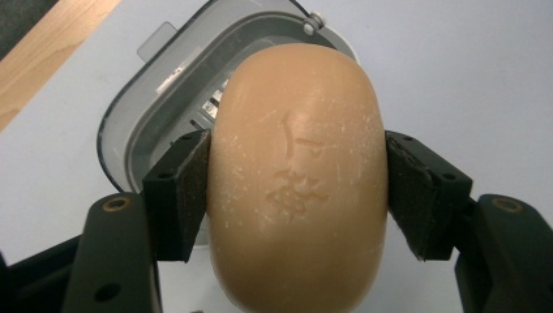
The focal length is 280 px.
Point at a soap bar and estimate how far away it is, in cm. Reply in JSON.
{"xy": [298, 172], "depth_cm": 7.4}
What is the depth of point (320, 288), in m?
0.075
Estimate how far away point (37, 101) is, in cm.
19.3
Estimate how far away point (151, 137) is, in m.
0.151
